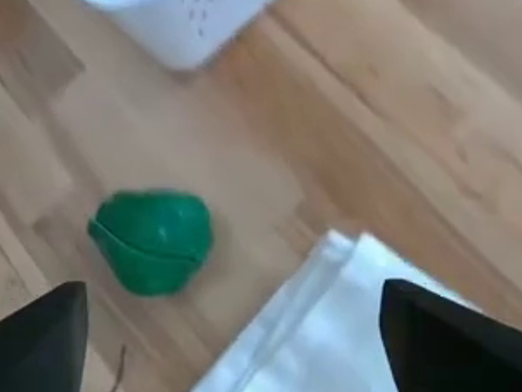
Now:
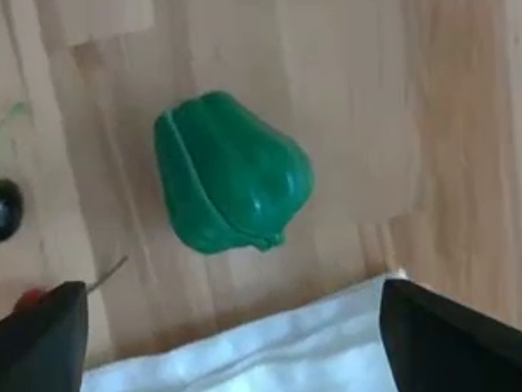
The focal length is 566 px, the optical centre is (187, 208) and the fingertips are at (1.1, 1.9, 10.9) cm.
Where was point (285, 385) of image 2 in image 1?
[284, 375]
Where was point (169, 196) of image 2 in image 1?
[115, 268]
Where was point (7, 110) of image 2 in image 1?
[6, 286]
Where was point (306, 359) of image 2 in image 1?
[284, 343]
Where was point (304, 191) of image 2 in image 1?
[197, 214]
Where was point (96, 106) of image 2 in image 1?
[63, 256]
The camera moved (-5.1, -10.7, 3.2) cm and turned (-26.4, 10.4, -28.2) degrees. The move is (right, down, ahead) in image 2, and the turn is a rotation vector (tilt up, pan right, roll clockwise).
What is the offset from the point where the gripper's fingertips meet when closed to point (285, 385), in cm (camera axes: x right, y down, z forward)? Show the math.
Match in image 1: (284, 375)
Lens distortion: small
With the camera's turn undone = (284, 375) rotated by (26.4, -10.4, 28.2) degrees = (157, 118)
Parallax in y = 118 − 385 = -267 px
Pixels from centre = 118 − 208 = -90 px
Depth = (focal length × move down − pixels from centre × move ahead) ÷ parallax = (566 × (-10.7) − (-90) × 3.2) ÷ (-267) = (-6056.2 − (-288)) ÷ (-267) = -5768.2 ÷ (-267) = 21.6 cm
Right of the camera = (x − centre x) × depth ÷ focal length = (285 − 187) × 21.6 ÷ 566 = 3.7 cm
Down from the camera = (y − centre y) × depth ÷ focal length = (385 − 208) × 21.6 ÷ 566 = 6.8 cm
Offset = (right, down, depth) − fingertips = (3.7, 6.8, 21.6) − (1.1, 1.9, 10.9) = (2.6, 4.9, 10.7) cm
If I closed now, would that point be between the fingertips? no
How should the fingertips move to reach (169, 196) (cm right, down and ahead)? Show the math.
Match in image 1: (115, 268)
Lens distortion: small
With the camera's turn undone = (115, 268) rotated by (26.4, -10.4, 28.2) degrees = (46, -71)
Parallax in y = -71 − 196 = -267 px
Pixels from centre = -71 − 208 = -279 px
Depth = (focal length × move down − pixels from centre × move ahead) ÷ parallax = (566 × (-10.7) − (-279) × 3.2) ÷ (-267) = (-6056.2 − (-892.8)) ÷ (-267) = -5163.4 ÷ (-267) = 19.3 cm
Right of the camera = (x − centre x) × depth ÷ focal length = (169 − 187) × 19.3 ÷ 566 = -0.6 cm
Down from the camera = (y − centre y) × depth ÷ focal length = (196 − 208) × 19.3 ÷ 566 = -0.4 cm
Offset = (right, down, depth) − fingertips = (-0.6, -0.4, 19.3) − (1.1, 1.9, 10.9) = (-1.7, -2.3, 8.4) cm
If I closed now, would that point be between the fingertips? no
